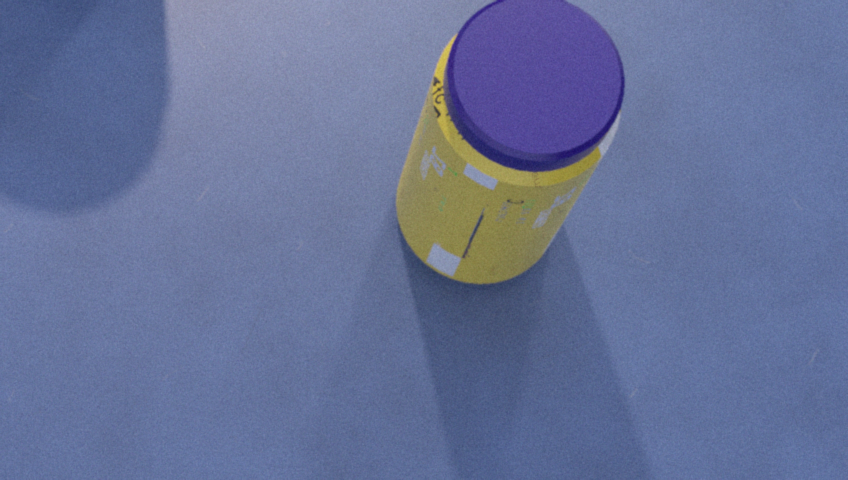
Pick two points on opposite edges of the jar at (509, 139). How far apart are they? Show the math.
True size ≈ 6.4 cm
Edges: (426, 98), (588, 179)
Size in the image = sqrt((588 - 426)^2 + (179 - 98)^2) = 181 px
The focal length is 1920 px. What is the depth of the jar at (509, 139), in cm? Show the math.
Depth = focal length * true size / size in the image = 1920 * 6.4 / 181 = 67.9 cm
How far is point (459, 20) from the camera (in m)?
0.820
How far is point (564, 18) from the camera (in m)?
0.665
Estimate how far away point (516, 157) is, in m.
0.649
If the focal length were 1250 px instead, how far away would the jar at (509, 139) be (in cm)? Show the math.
Depth = focal length * true size / size in the image = 1250 * 6.4 / 181 = 44.2 cm
